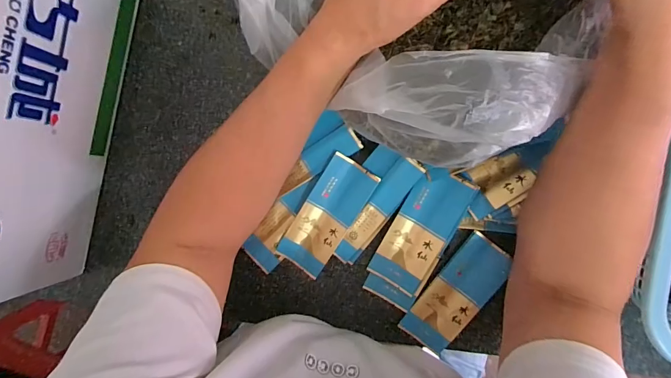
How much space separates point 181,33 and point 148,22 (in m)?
0.042

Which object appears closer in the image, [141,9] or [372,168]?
[372,168]

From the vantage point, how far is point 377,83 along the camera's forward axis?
0.787 ft

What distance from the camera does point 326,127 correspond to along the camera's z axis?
0.365 m

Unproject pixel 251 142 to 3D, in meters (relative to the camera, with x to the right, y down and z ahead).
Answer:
(-0.066, -0.036, 0.284)

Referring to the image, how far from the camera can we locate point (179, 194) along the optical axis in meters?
0.303

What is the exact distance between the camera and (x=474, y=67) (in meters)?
0.212

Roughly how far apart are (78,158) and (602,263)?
0.489 meters

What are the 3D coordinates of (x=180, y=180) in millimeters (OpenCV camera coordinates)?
(-130, -7, 303)

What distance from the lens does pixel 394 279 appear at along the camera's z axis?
38.0 cm

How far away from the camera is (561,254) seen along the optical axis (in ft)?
0.935

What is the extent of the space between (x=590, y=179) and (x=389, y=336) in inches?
9.69

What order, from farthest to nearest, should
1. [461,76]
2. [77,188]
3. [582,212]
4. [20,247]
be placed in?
[77,188], [20,247], [582,212], [461,76]

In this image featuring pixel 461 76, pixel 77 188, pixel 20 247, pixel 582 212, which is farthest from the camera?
pixel 77 188

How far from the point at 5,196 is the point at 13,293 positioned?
0.321 ft

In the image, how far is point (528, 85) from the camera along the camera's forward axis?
216 mm

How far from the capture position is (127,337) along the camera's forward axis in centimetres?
24.9

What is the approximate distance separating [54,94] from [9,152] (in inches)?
2.61

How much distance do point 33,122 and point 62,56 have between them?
6.7 cm

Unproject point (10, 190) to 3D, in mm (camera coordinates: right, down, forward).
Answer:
(-285, 1, 317)

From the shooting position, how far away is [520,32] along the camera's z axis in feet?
0.881

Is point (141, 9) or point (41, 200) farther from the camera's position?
point (141, 9)

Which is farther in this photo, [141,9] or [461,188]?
[141,9]
